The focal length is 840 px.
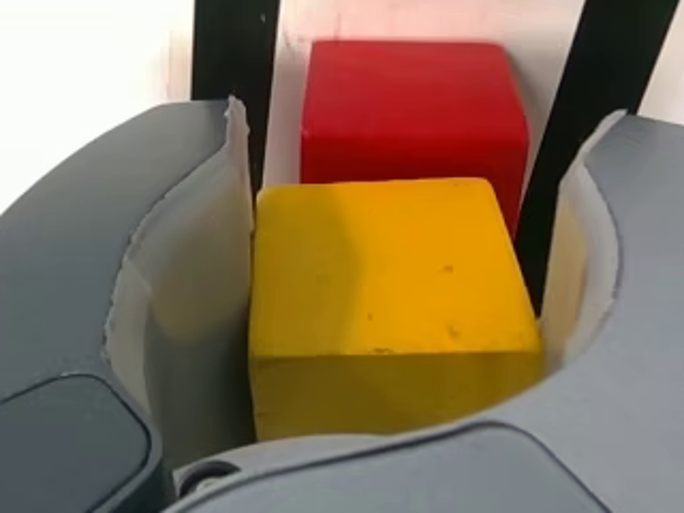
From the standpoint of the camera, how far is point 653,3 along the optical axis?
0.171 m

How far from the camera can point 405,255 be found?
12.4cm

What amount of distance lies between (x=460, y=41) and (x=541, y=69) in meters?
0.019

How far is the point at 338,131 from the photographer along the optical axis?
0.148m

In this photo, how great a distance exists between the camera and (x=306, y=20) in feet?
0.568

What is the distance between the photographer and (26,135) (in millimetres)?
191

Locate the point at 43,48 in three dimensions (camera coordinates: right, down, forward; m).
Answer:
(-0.066, -0.046, 0.177)

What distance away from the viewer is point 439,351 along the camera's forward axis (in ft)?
0.369

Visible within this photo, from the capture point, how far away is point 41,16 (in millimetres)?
172

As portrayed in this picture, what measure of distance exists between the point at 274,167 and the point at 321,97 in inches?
1.70

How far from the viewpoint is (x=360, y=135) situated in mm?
147

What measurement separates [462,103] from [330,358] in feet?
0.212

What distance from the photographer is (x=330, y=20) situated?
17.3 centimetres

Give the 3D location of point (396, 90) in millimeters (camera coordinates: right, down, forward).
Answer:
(10, -32, 159)

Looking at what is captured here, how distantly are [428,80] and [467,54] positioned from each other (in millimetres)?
14

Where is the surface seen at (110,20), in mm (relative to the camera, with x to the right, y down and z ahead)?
(-50, -51, 173)
